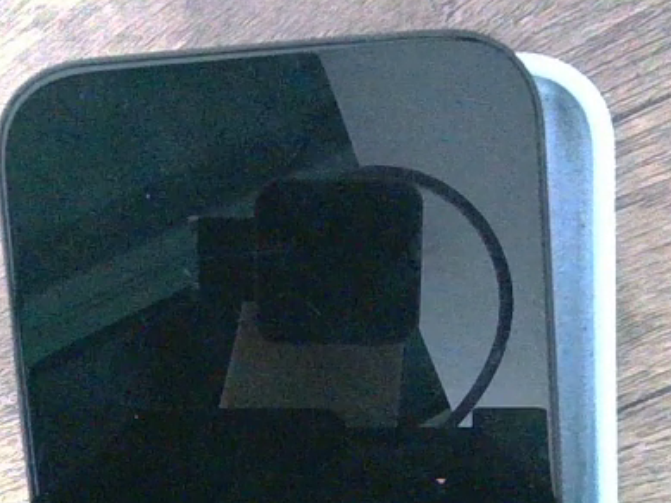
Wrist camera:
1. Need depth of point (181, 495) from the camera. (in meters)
0.08
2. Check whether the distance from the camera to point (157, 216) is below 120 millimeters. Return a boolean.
true
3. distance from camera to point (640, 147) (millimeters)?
110
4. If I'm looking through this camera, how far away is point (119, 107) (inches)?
3
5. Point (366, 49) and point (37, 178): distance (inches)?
2
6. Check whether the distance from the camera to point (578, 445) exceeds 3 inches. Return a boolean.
true
